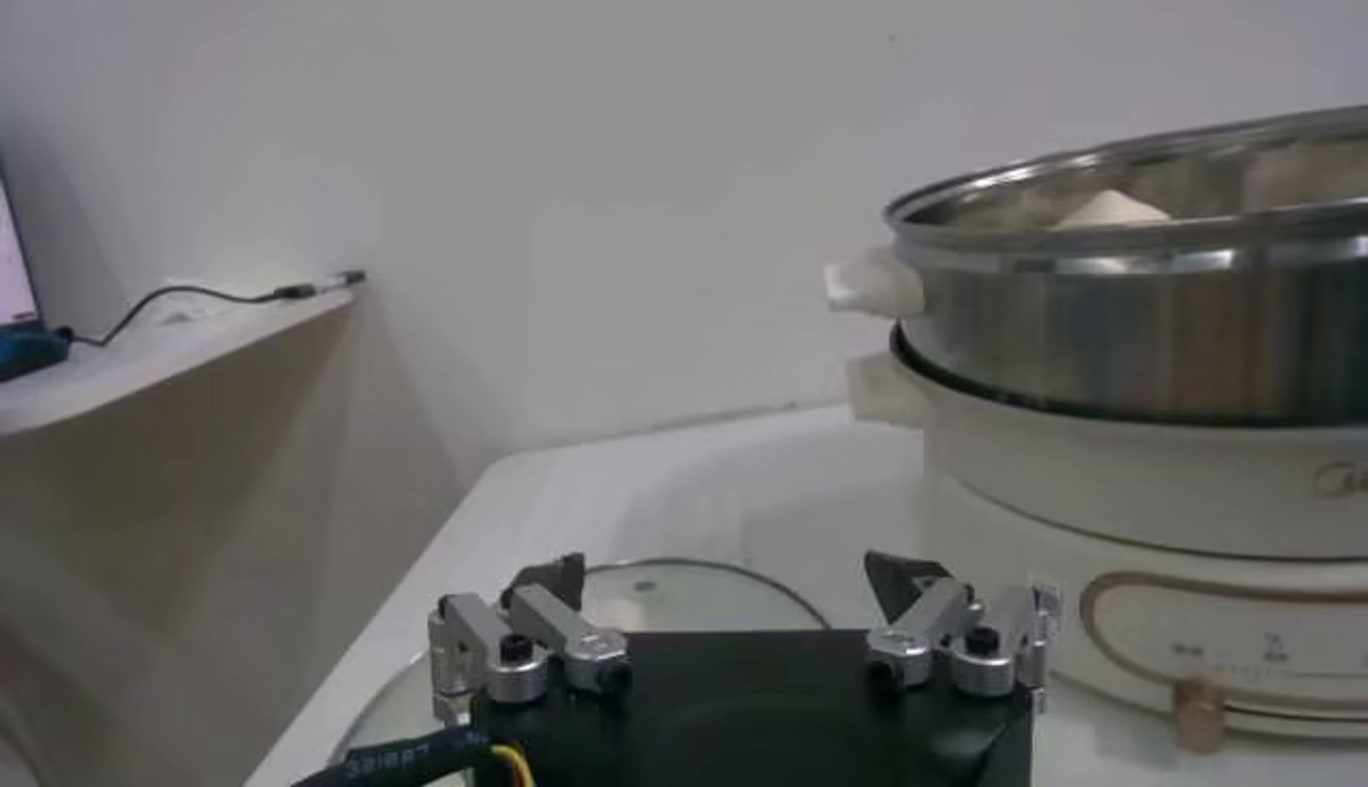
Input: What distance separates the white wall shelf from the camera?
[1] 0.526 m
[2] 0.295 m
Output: [1]
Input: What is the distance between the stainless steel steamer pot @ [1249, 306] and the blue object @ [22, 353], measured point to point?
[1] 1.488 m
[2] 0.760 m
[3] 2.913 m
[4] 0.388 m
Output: [2]
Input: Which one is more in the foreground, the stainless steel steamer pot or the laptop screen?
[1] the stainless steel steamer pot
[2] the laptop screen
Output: [1]
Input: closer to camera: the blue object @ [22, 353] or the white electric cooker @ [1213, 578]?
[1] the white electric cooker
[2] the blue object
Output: [1]
